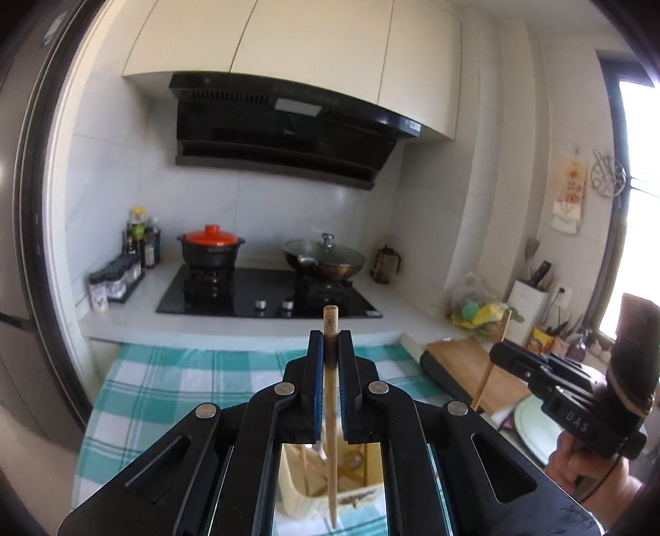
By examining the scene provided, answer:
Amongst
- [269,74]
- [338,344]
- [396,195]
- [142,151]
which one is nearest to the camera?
[338,344]

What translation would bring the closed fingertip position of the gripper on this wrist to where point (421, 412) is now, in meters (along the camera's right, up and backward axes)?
(0.032, -0.012, 0.058)

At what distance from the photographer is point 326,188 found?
3.773 ft

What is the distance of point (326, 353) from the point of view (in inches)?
4.61

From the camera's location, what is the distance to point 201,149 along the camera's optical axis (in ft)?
2.728

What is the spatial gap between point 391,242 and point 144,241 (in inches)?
45.91

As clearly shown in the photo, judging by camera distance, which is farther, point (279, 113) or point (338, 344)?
point (279, 113)

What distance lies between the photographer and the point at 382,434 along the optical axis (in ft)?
0.219

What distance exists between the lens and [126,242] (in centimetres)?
76.5

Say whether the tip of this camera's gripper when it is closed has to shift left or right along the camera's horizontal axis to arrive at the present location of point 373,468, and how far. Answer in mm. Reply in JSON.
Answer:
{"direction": "right", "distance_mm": 74}

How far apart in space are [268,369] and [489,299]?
796 millimetres

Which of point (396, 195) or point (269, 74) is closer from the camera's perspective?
point (269, 74)

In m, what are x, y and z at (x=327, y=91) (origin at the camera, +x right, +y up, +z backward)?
(-0.002, 0.577, -0.664)

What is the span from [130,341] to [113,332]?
0.060 m

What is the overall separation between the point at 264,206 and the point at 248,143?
0.311m

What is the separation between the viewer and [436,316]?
962mm

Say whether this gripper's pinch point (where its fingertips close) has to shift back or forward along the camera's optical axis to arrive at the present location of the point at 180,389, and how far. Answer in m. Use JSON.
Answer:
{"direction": "forward", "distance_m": 0.326}

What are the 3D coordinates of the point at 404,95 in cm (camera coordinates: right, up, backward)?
(27.6, 64.3, -73.0)

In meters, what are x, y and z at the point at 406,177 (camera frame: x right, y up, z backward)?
(0.395, 0.484, -1.182)

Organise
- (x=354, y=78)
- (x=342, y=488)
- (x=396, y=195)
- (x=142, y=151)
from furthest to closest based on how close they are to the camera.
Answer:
(x=396, y=195) → (x=142, y=151) → (x=354, y=78) → (x=342, y=488)

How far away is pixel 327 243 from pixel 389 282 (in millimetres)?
478

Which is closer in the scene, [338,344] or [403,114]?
[338,344]

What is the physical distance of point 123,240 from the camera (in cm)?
77.5

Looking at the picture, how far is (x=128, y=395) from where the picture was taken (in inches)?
15.02

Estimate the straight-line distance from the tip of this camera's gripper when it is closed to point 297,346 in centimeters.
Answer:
59.1

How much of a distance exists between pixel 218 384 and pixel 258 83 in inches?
32.93

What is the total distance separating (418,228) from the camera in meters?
1.092
